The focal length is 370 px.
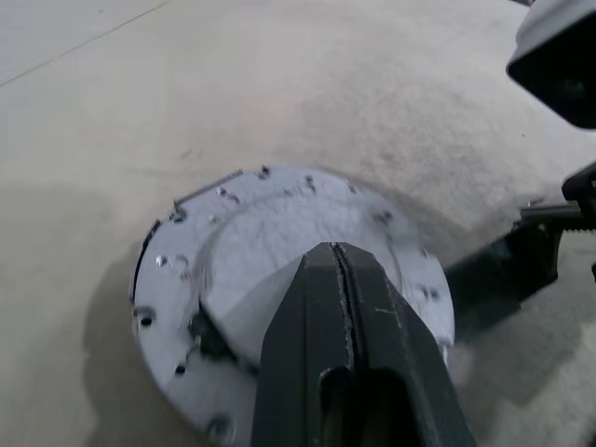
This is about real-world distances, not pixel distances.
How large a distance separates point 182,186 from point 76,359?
0.270ft

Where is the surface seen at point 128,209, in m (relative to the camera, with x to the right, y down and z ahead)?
(-0.072, -0.007, 0.154)

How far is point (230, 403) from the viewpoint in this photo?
0.257ft

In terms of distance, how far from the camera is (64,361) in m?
0.113

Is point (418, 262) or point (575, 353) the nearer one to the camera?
point (418, 262)

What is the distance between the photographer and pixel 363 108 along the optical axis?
0.753 feet

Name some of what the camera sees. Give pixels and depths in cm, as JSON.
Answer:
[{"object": "lid", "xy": [280, 242], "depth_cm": 10.9}]

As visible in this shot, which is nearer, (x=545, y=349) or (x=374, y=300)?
(x=374, y=300)

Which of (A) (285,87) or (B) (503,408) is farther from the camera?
(A) (285,87)

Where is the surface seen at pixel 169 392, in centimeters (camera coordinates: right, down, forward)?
(-2.8, 3.6, 7.7)

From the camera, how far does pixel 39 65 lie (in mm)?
201

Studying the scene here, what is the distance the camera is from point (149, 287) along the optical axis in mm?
93

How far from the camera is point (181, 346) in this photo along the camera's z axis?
0.084 metres

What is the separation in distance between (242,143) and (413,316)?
0.486 feet

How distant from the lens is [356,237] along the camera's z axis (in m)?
0.116

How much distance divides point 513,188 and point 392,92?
101 millimetres

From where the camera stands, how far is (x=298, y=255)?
107 millimetres

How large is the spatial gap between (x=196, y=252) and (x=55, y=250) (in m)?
0.074
